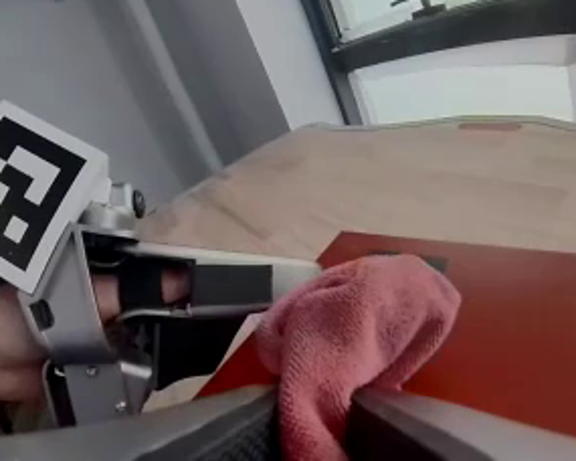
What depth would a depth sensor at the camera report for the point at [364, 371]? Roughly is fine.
9 centimetres.
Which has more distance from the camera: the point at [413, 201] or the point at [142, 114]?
The point at [142, 114].
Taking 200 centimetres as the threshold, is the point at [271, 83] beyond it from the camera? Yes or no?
No.
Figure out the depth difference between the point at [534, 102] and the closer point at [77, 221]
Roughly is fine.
51 centimetres.
